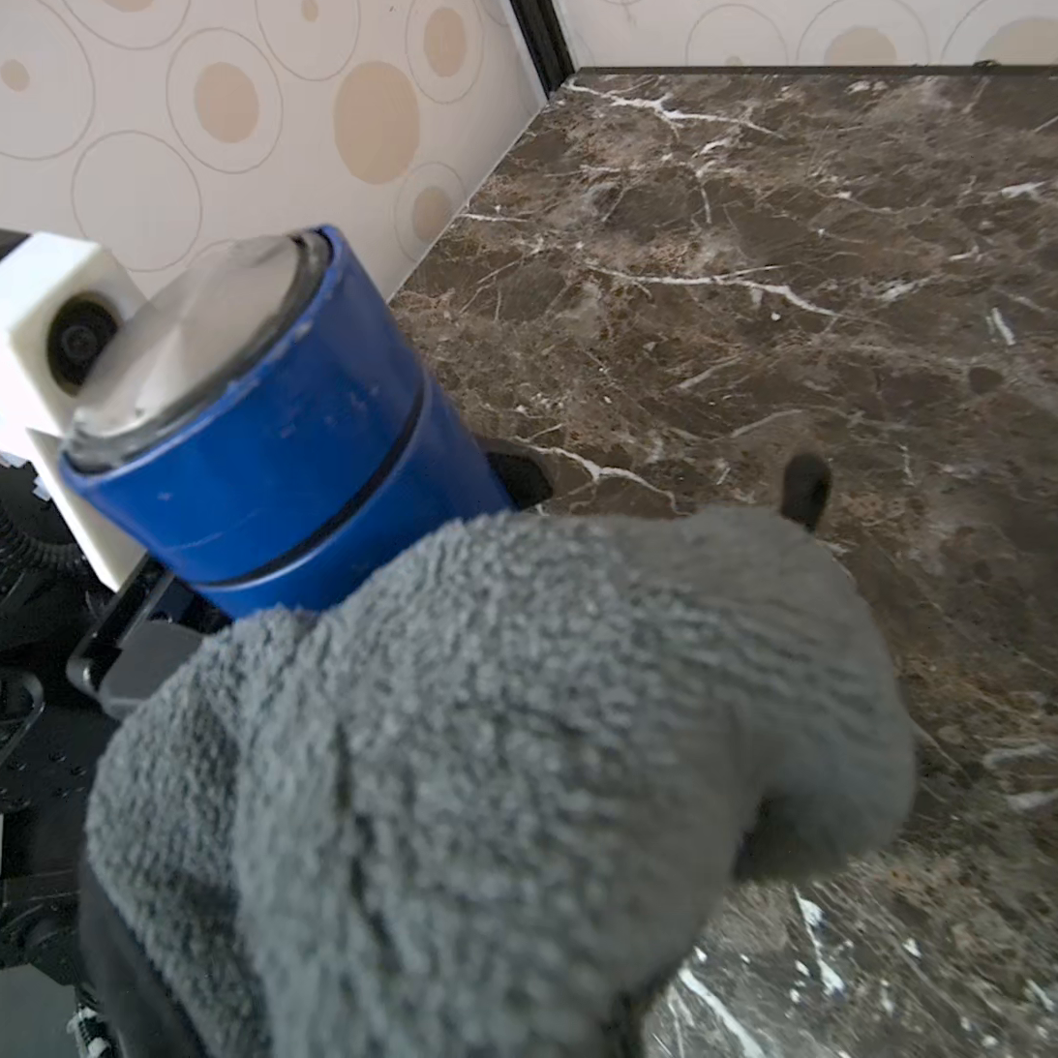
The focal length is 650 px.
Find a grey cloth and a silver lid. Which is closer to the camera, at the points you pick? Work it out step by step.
Grey cloth: pixel (492, 898), depth ~ 6.0 cm
Silver lid: pixel (118, 422), depth ~ 10.6 cm
Comparison: 6.0 < 10.6
Closer: grey cloth
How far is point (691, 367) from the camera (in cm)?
45.3
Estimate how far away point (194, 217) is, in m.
0.58
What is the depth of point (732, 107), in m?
0.56
